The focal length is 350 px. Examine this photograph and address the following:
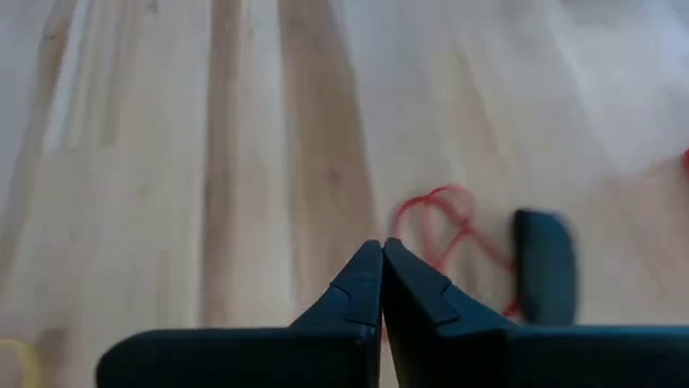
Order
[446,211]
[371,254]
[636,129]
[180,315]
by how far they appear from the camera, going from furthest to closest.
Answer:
[636,129], [446,211], [180,315], [371,254]

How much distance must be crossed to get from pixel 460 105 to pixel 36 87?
249 mm

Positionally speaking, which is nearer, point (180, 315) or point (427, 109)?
point (180, 315)

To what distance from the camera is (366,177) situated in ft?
0.609

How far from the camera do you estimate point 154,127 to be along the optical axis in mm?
195

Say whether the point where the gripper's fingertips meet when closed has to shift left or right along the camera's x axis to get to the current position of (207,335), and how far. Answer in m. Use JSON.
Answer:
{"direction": "left", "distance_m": 0.025}

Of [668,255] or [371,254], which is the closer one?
[371,254]

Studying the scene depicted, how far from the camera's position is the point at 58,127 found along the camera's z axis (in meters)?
0.194

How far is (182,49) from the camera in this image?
0.216 metres

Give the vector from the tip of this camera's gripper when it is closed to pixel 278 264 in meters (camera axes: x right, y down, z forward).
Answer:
(-0.046, 0.015, 0.058)

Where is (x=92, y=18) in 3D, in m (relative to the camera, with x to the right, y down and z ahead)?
(-0.168, -0.114, 0.224)

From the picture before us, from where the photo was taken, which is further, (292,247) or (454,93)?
(454,93)

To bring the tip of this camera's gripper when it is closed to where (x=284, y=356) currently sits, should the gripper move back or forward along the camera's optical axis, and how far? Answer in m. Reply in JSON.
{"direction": "back", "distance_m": 0.075}

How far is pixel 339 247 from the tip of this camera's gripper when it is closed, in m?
0.065

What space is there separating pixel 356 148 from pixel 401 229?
5.1 centimetres

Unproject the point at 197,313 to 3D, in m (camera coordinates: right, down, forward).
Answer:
(-0.070, 0.054, 0.159)

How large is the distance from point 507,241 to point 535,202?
1.11 inches

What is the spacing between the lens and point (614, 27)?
0.751 feet

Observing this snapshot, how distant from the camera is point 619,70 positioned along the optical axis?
0.216 metres

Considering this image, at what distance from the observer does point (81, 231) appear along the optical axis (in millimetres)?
172

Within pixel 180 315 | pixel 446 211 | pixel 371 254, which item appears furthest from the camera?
pixel 446 211

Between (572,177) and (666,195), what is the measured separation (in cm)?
5.0

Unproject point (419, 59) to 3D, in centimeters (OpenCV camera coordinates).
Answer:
(4.2, -8.3, 21.6)

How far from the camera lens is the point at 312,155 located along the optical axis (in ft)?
0.623

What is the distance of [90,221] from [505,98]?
0.235 metres

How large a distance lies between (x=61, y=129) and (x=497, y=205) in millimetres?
242

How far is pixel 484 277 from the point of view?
16.7 cm
